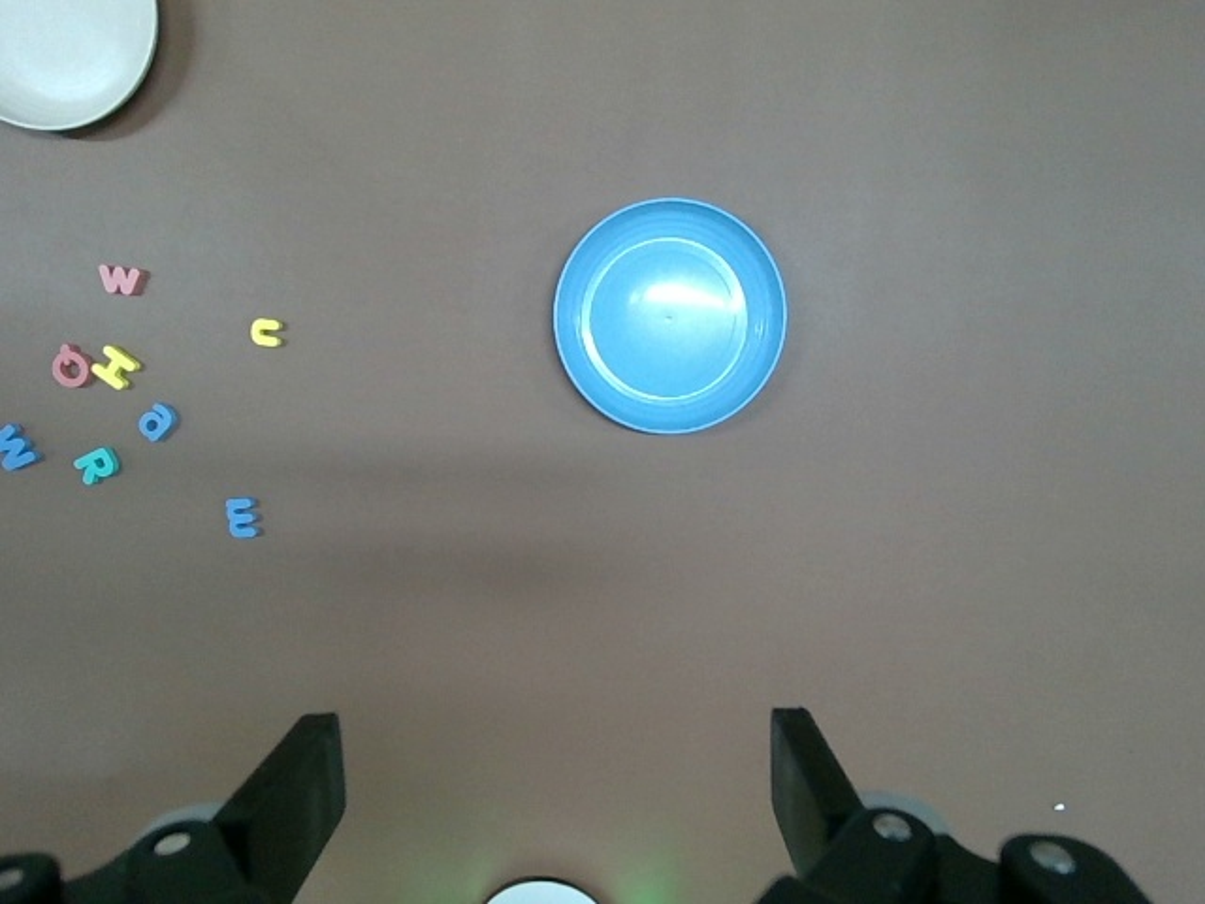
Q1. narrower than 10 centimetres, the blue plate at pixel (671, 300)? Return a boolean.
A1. False

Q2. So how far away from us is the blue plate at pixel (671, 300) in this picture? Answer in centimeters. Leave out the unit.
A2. 63.6

